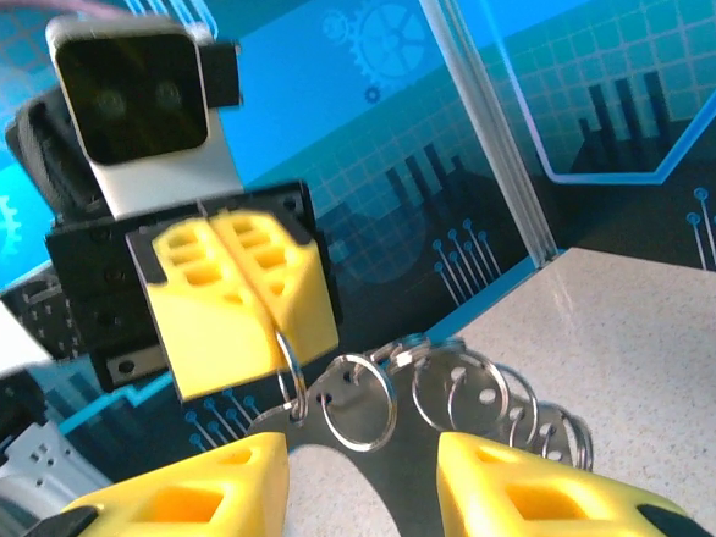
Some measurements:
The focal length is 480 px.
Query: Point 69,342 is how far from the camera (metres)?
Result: 0.279 metres
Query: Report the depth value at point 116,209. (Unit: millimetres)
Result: 178 millimetres
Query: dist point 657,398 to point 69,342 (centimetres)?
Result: 58.6 centimetres
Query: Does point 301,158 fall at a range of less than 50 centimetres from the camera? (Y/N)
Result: N
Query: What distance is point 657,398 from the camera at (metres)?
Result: 0.541 metres
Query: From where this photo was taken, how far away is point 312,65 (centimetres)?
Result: 78.1 centimetres
